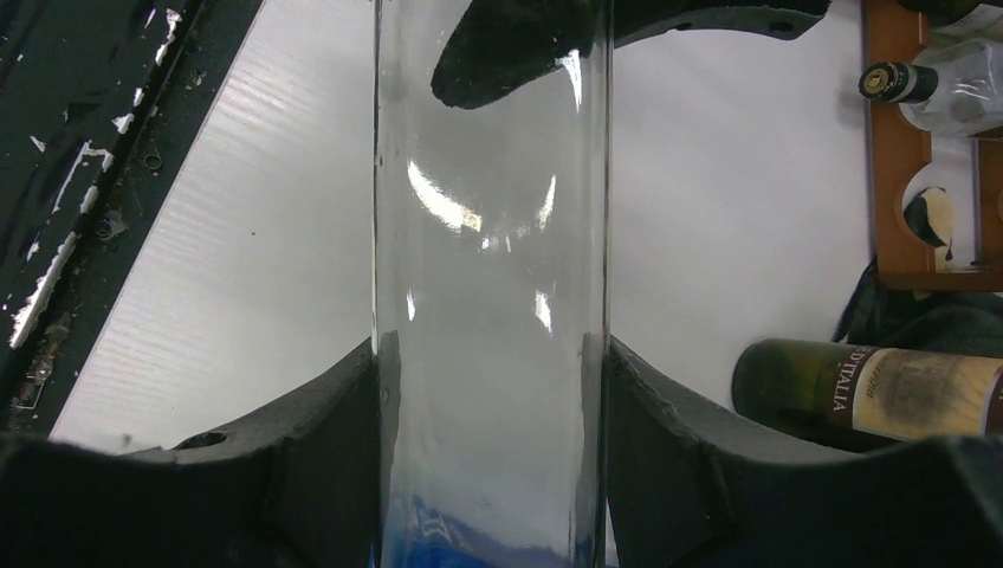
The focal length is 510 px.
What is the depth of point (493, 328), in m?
0.107
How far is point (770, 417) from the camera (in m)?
0.346
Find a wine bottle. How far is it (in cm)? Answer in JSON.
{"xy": [854, 397], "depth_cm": 29.7}
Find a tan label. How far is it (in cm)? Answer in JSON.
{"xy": [920, 393], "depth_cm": 27.0}
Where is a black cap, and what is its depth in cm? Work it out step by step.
Position in the image: (893, 82)
Endpoints: (860, 79), (936, 85)
Apparent size = √((936 − 860)² + (85 − 79)²) = 76 px
Real size ≈ 5.9 cm
Distance = focal length × real size ÷ apparent size = 510 × 5.9 ÷ 76 = 39.6 cm
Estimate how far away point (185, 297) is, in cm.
21.7
